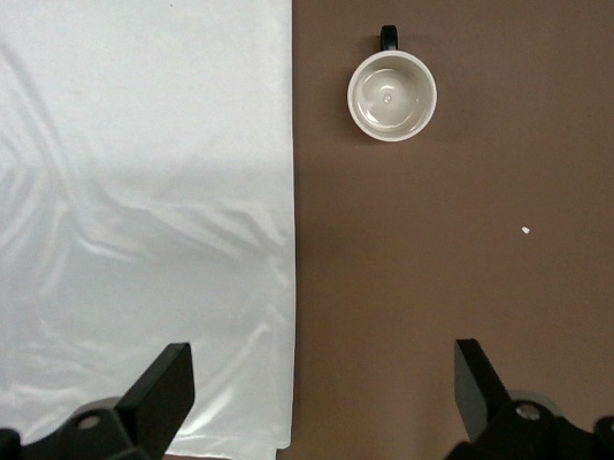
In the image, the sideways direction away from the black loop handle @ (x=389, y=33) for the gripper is left.
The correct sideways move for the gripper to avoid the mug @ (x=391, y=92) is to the left.
